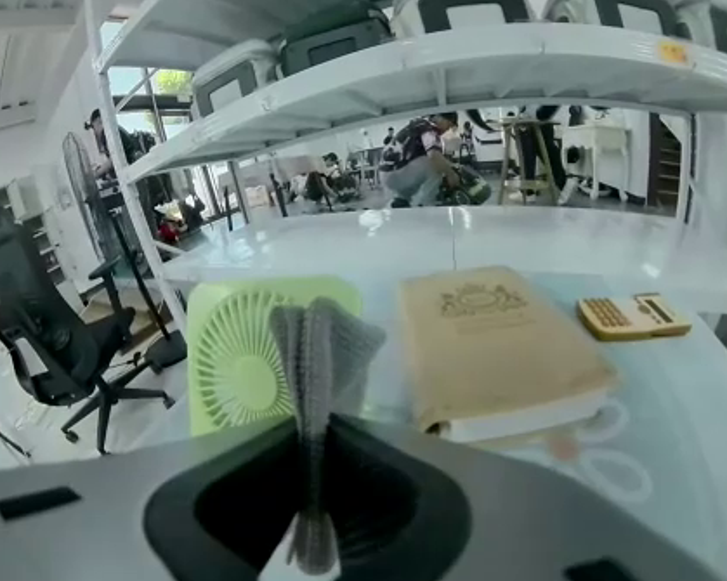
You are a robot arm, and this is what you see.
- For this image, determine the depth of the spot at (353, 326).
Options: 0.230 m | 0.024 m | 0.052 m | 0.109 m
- 0.109 m
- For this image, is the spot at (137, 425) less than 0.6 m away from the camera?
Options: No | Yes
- No
